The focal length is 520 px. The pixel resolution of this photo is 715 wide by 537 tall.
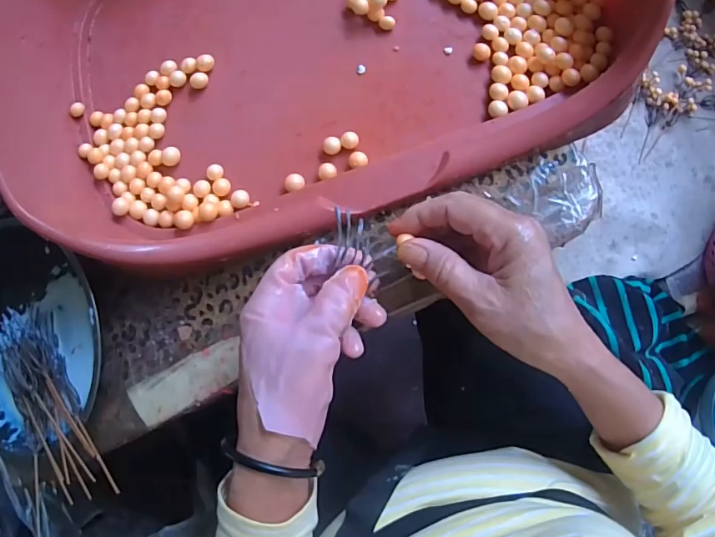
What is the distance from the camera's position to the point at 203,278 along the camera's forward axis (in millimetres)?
374

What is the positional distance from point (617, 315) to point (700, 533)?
447 millimetres

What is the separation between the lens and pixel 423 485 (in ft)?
1.075

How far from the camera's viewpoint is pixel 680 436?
0.276 metres

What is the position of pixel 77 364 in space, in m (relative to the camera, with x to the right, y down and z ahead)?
(-0.237, 0.074, 0.384)

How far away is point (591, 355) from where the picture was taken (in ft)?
0.890

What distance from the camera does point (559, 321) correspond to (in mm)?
268

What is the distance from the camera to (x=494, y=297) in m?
0.275

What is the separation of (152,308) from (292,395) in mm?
173

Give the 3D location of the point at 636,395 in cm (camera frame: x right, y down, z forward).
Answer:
(17.2, 7.1, 27.4)

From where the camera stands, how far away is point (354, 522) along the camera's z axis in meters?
0.322

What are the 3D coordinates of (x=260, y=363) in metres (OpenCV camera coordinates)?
(-0.054, 0.051, 0.276)

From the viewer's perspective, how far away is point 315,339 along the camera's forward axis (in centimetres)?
27.6

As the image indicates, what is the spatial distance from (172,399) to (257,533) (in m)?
0.145

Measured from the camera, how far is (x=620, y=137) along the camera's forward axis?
0.789m
